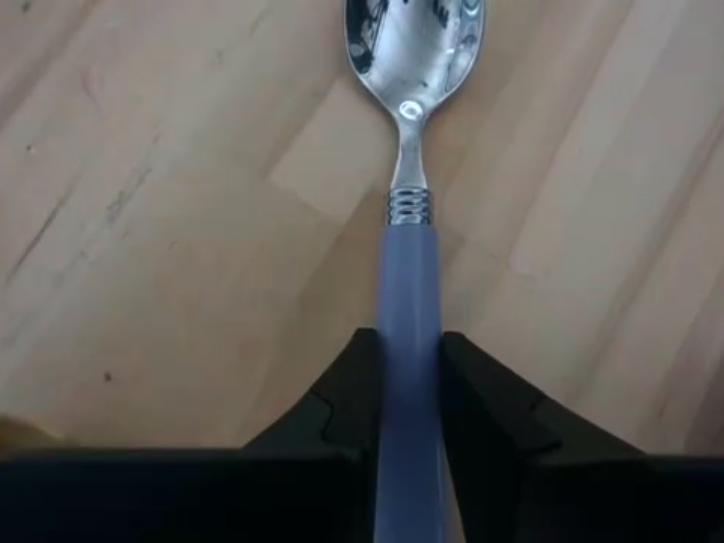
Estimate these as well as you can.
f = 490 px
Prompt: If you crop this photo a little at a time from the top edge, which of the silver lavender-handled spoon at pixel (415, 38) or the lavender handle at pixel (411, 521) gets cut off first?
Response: The silver lavender-handled spoon

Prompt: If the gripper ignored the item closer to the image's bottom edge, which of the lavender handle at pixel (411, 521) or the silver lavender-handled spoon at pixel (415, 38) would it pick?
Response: The silver lavender-handled spoon

